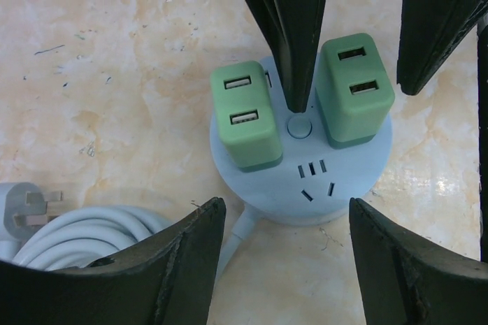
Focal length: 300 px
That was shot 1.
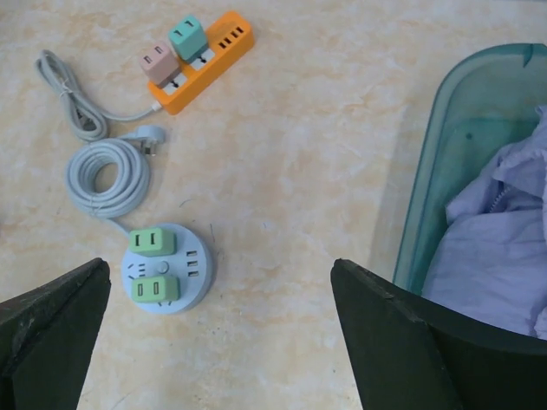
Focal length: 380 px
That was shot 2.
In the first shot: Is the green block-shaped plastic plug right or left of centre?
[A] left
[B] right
[B] right
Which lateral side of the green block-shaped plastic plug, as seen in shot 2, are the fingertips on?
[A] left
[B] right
[B] right
